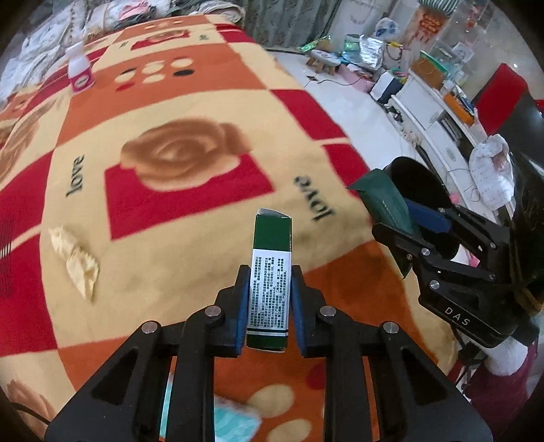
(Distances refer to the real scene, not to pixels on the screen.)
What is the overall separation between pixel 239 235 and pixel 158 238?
0.226ft

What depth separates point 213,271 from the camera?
0.156m

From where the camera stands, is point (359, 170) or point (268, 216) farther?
point (359, 170)

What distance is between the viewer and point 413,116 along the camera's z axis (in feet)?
4.021

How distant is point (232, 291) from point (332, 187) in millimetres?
165

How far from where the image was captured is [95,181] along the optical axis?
162 mm

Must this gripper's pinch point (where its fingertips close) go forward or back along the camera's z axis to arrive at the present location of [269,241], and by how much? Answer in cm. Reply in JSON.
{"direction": "back", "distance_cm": 1.9}

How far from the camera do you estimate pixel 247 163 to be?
0.206 metres

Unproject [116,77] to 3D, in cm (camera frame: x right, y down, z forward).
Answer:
(-28.5, -27.1, 24.0)

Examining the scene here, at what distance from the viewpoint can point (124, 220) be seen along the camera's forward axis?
0.155 metres

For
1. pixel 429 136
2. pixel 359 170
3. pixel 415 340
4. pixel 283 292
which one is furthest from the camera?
pixel 429 136

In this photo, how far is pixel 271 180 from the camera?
203 millimetres

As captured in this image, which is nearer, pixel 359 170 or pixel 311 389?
pixel 311 389

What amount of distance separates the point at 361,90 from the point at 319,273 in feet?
6.319

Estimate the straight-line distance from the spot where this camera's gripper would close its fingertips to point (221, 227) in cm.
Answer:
6.5

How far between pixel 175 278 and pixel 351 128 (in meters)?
1.292

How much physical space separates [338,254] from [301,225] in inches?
1.72

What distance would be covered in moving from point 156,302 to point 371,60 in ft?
7.084

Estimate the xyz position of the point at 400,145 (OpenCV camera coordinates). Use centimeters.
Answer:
(93.3, -54.6, 121.1)

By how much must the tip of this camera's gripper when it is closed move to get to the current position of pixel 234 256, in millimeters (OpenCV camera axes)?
(-28, -8, 34)

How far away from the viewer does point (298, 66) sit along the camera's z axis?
141.2 cm

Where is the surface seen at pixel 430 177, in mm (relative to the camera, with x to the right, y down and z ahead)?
(321, -90, 320)

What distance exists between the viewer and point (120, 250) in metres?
0.144

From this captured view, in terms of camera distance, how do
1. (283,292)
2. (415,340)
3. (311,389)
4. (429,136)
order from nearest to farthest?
(283,292)
(311,389)
(415,340)
(429,136)

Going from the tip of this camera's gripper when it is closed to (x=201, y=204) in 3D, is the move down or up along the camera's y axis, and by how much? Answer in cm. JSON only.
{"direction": "up", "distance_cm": 5.0}

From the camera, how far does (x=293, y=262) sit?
6.76 inches

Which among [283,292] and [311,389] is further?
[311,389]
